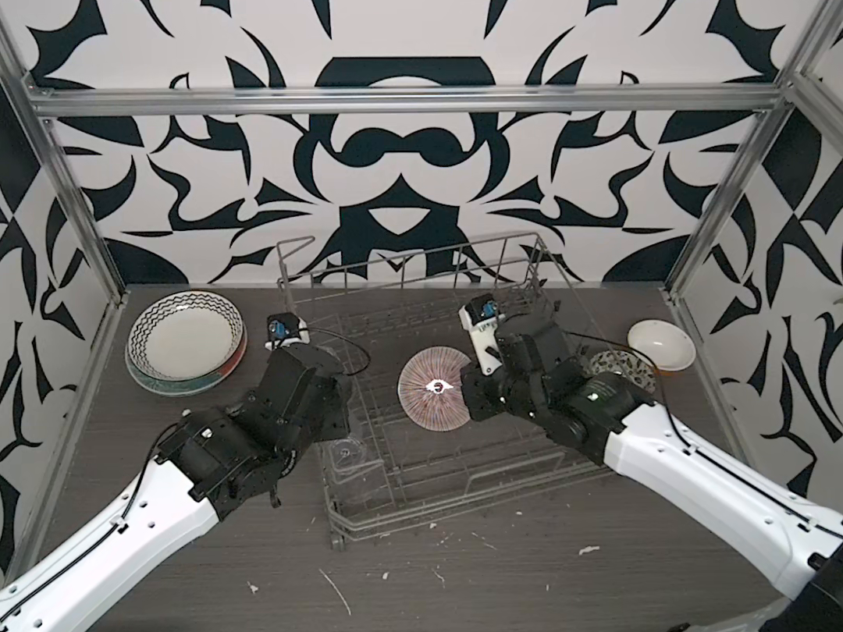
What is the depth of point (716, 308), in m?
1.124
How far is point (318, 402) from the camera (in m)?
0.537
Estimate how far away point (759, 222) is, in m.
1.034
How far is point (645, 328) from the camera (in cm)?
108.9
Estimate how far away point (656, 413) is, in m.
0.549
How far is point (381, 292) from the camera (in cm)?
111.1
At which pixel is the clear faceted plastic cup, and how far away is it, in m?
(346, 478), 0.734 m
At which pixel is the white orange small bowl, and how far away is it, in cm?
(664, 346), 110.4 cm
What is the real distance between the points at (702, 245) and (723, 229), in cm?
4.8
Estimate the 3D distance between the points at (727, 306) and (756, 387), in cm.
16.9
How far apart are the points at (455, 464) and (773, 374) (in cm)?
55.8
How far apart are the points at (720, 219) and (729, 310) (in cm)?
17.3
